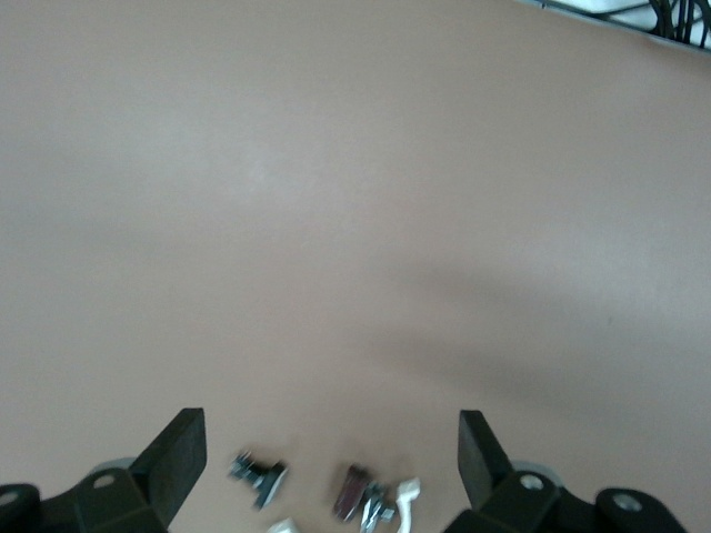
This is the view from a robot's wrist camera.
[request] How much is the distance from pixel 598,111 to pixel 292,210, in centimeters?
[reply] 36.5 cm
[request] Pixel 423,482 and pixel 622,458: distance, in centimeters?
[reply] 24.6 cm
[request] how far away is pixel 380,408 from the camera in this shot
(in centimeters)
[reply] 53.0 cm
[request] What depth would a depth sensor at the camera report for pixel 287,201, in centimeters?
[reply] 50.5 cm
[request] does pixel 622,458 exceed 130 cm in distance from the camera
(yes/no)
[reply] no
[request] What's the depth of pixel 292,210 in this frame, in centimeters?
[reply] 50.6 cm
